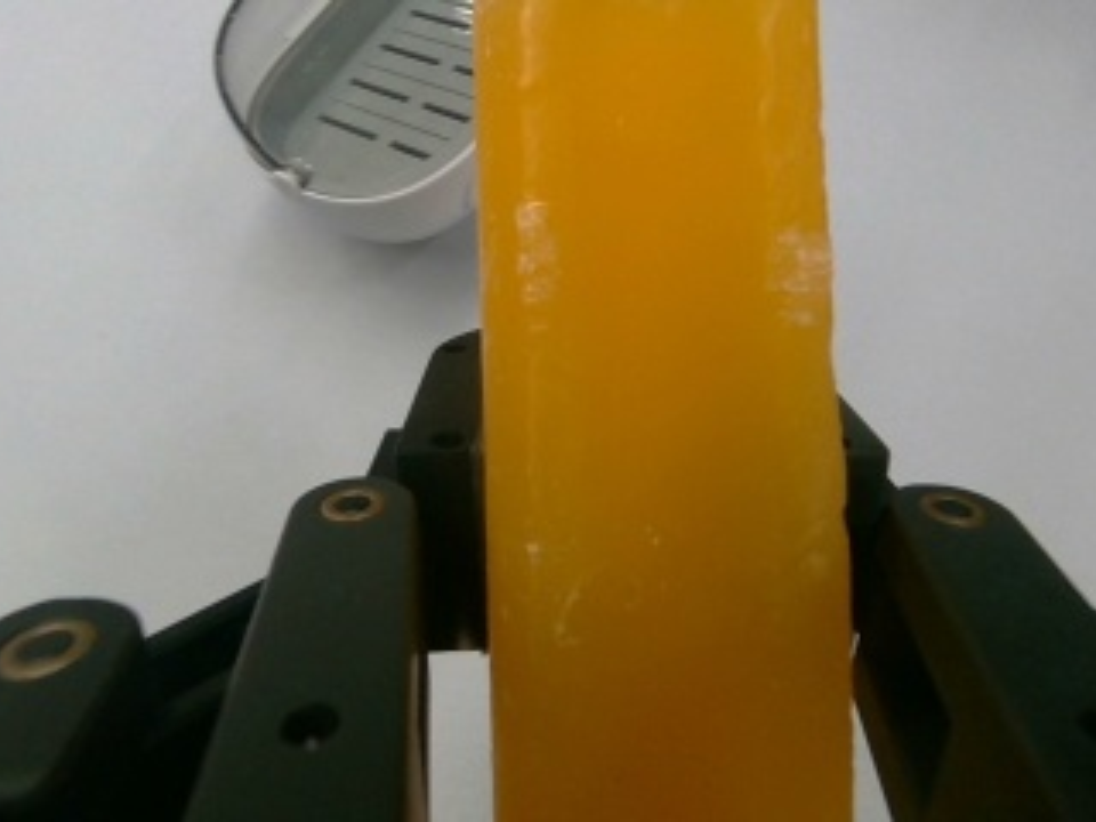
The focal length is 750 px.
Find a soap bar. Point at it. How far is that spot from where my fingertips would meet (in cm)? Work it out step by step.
Where the fingertips would meet: pixel (594, 379), depth ≈ 10.8 cm
Soap bar: pixel (669, 553), depth ≈ 7.2 cm
Forward = object depth - fingertip depth = 7.2 - 10.8 = -3.6 cm
Right of the fingertips ≈ 0.6 cm
Down from the fingertips ≈ 1.8 cm
Distance = sqrt(forward^2 + right^2 + down^2) = sqrt((-3.6)^2 + 0.6^2 + 1.8^2) = 4.1 cm
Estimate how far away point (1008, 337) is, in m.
0.246
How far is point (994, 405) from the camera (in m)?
0.239
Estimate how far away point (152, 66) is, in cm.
27.5
